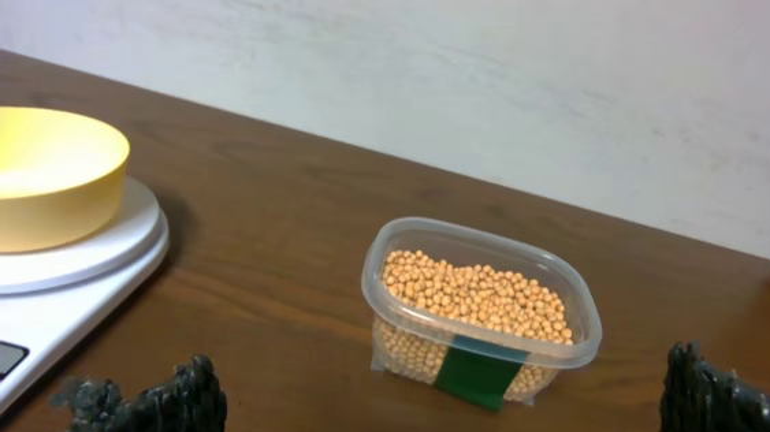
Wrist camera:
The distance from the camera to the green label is 28 cm.
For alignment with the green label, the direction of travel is right.
